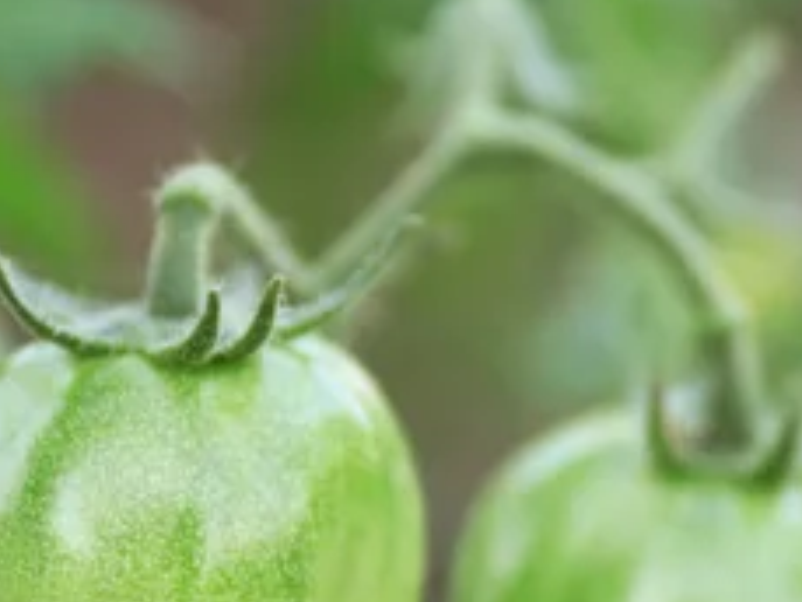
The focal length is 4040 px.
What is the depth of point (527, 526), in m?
0.41
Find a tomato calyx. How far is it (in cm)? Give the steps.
Pixel: (176, 299)
Edges: (5, 302), (379, 278)
Apparent size = √((379 − 5)² + (302 − 278)²) = 375 px
Physical size ≈ 3.3 cm
Depth = focal length × physical size ÷ apparent size = 4040 × 3.3 ÷ 375 = 35.6 cm
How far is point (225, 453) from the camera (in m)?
0.35
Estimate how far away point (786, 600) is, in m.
0.40
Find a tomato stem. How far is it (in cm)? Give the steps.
Pixel: (180, 257)
Edges: (173, 316), (190, 194)
Apparent size = √((190 − 173)² + (316 − 194)²) = 123 px
Physical size ≈ 1.1 cm
Depth = focal length × physical size ÷ apparent size = 4040 × 1.1 ÷ 123 = 36.1 cm
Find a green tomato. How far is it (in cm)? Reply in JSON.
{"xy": [173, 551], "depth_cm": 34.5}
